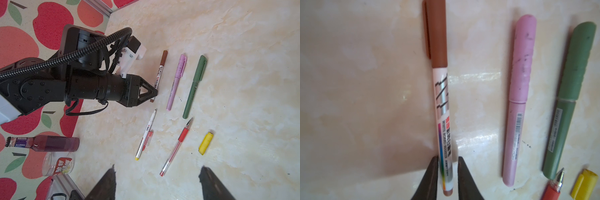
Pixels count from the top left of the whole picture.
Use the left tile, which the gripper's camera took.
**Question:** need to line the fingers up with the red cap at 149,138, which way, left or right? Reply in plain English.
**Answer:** left

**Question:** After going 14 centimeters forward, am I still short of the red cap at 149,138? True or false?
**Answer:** True.

